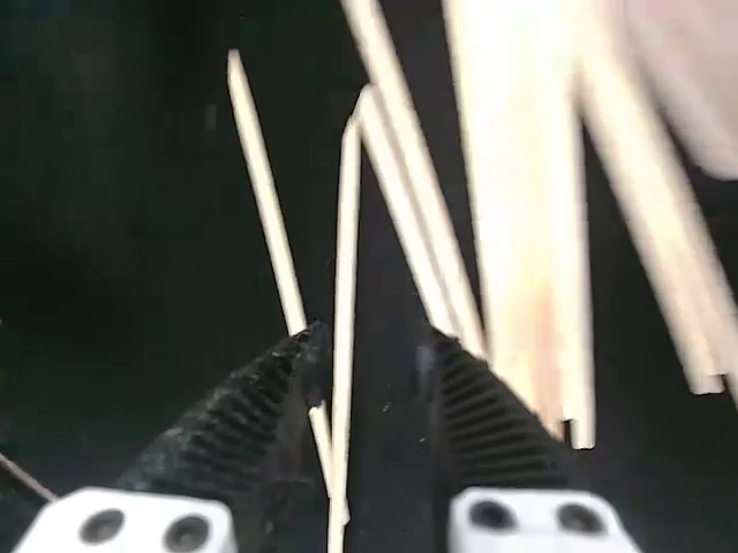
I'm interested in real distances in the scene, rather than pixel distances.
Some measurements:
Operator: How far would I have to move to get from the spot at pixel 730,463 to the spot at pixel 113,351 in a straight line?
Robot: ~10.1 inches
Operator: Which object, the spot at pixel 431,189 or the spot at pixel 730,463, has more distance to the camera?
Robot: The spot at pixel 730,463
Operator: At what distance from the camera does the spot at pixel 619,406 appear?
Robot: ~8.3 inches
